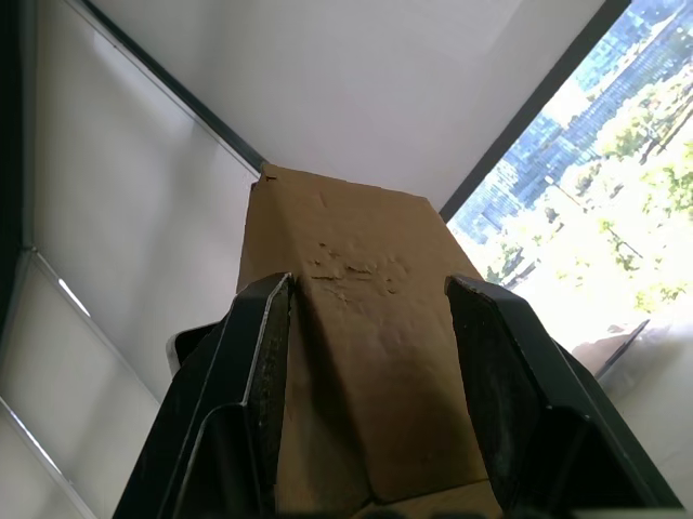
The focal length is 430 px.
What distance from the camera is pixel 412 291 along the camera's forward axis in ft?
0.379

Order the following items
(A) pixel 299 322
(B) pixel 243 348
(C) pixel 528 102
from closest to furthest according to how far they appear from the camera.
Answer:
(B) pixel 243 348, (A) pixel 299 322, (C) pixel 528 102

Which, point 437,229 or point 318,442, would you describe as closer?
point 318,442

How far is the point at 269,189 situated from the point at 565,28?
0.725 m

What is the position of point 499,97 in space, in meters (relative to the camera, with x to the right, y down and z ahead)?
(0.272, -0.277, 0.743)

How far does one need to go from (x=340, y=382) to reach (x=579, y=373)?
0.144 ft

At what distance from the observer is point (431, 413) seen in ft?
0.293

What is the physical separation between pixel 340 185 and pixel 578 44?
71.1 centimetres

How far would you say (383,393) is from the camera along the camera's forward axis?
8.9cm

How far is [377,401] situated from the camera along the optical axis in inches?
3.42

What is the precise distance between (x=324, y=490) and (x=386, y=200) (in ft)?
0.303

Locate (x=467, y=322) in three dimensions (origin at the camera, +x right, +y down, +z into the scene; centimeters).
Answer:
(2.5, 1.4, 8.7)

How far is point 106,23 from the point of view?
1111 mm

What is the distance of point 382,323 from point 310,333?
0.018 meters

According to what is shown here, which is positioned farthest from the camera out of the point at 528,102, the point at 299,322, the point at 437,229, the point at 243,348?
the point at 528,102

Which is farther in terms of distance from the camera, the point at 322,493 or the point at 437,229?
the point at 437,229

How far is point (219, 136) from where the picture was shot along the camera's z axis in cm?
103.2

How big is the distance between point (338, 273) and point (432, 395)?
37 millimetres

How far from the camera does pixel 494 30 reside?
2.310 ft

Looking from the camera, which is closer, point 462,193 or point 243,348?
point 243,348

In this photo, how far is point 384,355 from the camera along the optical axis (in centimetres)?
9.6

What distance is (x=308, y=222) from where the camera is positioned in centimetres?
12.1

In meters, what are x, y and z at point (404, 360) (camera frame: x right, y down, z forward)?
(0.014, 0.024, 0.097)
